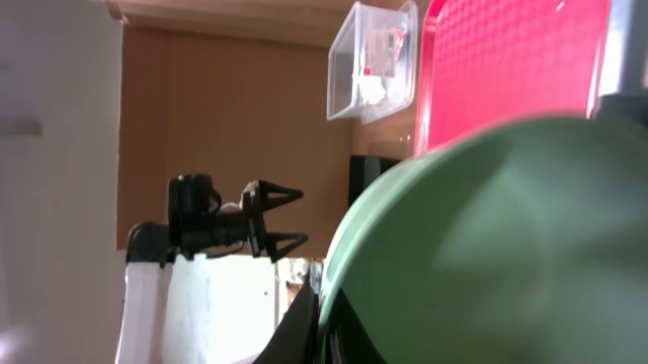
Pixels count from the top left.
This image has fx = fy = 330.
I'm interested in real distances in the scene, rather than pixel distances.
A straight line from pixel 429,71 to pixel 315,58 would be 60.3 cm long.
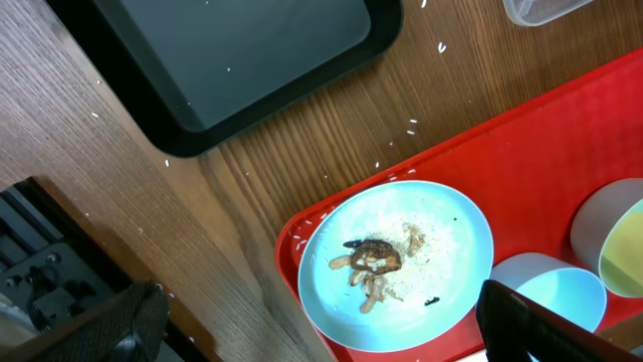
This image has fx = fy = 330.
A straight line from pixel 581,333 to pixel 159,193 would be 28.0 cm long.
